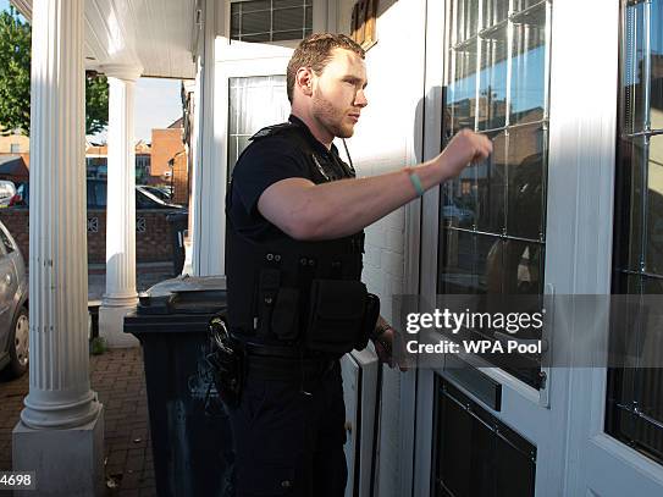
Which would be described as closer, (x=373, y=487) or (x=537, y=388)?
(x=537, y=388)

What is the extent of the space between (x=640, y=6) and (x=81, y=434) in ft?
11.4

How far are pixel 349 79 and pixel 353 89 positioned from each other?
3cm

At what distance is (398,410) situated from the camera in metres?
2.84

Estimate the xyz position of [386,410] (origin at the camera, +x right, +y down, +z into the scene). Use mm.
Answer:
(248, 733, 2999)

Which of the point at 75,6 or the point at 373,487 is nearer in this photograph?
the point at 373,487

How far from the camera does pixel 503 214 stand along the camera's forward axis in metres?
2.05

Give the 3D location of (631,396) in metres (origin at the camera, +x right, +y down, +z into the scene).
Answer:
(0.69, 0.34, 1.52)

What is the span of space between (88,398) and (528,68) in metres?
3.13

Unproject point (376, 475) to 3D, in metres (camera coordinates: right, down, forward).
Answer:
(0.17, 0.85, 2.49)

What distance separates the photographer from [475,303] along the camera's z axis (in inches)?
88.1

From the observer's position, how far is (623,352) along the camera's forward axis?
1.54 m

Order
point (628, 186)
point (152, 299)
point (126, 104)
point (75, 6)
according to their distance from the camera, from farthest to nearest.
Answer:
1. point (126, 104)
2. point (75, 6)
3. point (152, 299)
4. point (628, 186)

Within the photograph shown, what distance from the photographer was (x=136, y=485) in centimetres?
400

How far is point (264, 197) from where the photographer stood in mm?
1679

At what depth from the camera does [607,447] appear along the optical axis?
1.54 metres

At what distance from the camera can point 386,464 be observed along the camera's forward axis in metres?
2.97

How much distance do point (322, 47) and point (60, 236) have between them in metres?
2.32

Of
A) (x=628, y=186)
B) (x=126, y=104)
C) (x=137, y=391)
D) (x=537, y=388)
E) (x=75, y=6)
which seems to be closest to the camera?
(x=628, y=186)

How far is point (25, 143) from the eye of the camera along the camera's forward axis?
193 feet

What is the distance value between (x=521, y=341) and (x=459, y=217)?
60 centimetres

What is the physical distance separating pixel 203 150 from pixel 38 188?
214cm

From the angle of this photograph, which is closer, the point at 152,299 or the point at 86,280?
the point at 152,299
